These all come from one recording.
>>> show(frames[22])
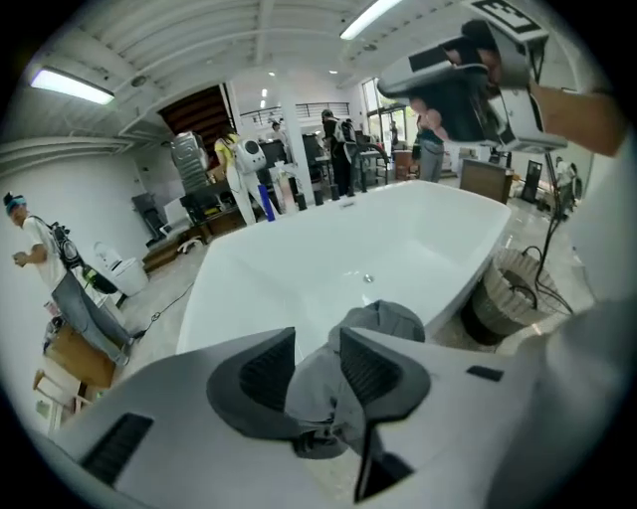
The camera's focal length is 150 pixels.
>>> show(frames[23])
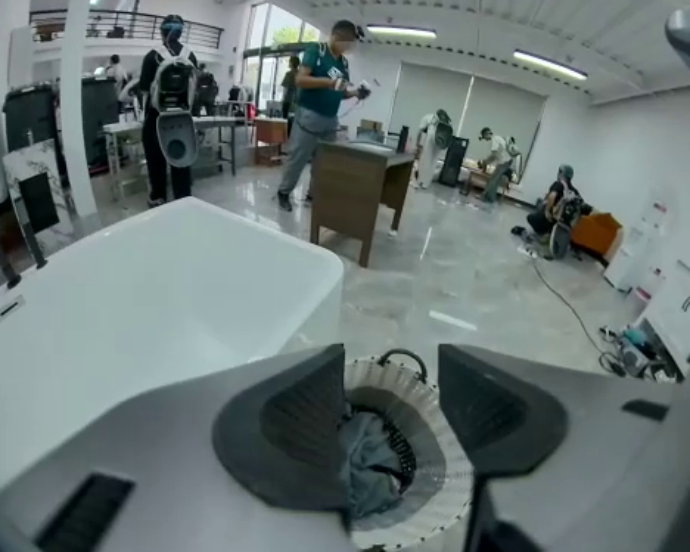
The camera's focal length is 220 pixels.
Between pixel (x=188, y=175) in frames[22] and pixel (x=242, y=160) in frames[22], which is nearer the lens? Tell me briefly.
Pixel (x=242, y=160) in frames[22].

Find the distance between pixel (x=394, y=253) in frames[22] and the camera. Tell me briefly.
Depth: 3.5 ft.

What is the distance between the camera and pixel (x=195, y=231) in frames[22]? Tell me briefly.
That's 7.6 ft.

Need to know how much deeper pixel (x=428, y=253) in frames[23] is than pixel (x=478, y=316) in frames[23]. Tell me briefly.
It's 1.9 ft farther away.

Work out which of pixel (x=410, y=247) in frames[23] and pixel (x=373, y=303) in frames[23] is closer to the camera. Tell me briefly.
Pretty sure it's pixel (x=373, y=303) in frames[23].

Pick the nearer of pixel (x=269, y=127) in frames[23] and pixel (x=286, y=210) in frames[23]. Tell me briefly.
It looks like pixel (x=286, y=210) in frames[23] is nearer.

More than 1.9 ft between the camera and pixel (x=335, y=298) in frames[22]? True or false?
True.

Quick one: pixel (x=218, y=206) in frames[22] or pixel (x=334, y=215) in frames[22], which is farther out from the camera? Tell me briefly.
I'd go with pixel (x=218, y=206) in frames[22].

